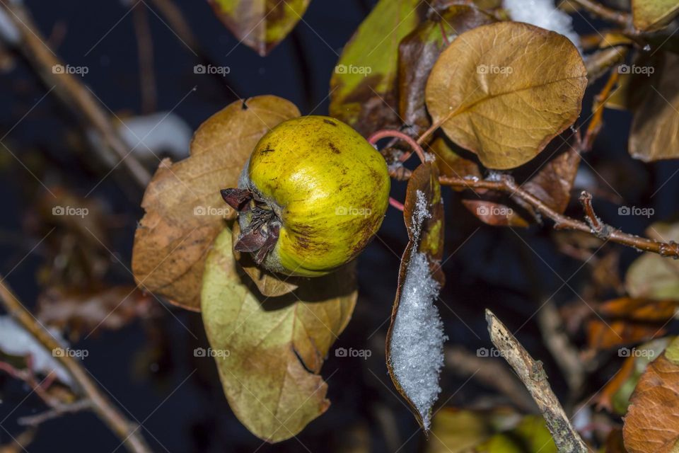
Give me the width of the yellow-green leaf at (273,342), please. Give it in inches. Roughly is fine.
roughly 2 in
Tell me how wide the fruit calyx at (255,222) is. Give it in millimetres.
About 22 mm.
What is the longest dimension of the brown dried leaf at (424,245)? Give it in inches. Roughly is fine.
I'd say 3 in.
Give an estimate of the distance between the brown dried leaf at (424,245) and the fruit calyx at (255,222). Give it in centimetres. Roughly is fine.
About 5 cm.
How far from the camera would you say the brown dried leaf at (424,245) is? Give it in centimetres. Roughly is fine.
30 cm from the camera.
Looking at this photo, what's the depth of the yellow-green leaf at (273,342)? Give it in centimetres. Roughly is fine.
Estimated at 33 cm.
